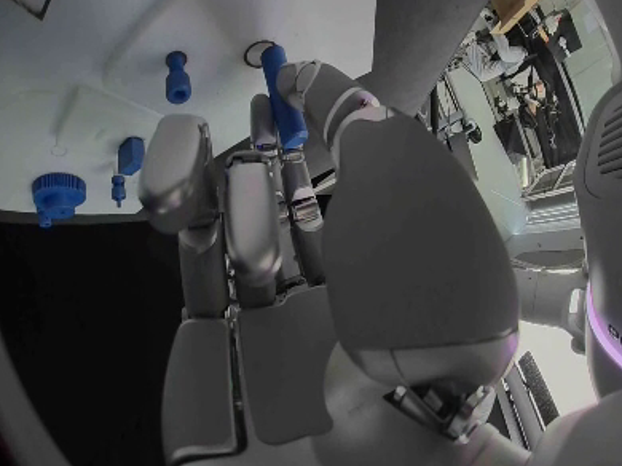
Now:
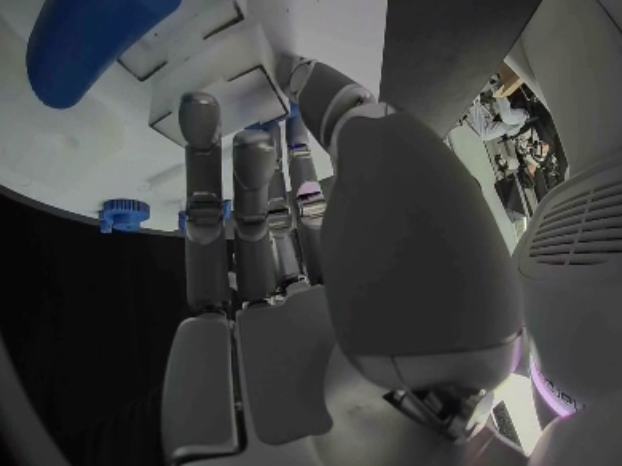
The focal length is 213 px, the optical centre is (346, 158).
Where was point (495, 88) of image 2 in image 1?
[491, 25]
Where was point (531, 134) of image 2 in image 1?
[531, 72]
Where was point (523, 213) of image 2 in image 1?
[525, 153]
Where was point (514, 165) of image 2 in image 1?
[514, 105]
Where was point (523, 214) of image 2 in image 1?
[525, 155]
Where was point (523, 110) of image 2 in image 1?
[522, 48]
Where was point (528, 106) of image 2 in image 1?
[526, 43]
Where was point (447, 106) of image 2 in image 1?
out of view
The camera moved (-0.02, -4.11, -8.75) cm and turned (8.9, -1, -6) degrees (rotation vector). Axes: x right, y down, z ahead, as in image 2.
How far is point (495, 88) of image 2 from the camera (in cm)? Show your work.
Match in image 1: (491, 25)
Lens distortion: too large to triangulate
Depth by eye ≈ 177.1 cm
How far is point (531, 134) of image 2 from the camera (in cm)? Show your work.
Match in image 1: (531, 72)
Lens distortion: too large to triangulate
Depth by eye ≈ 189.7 cm
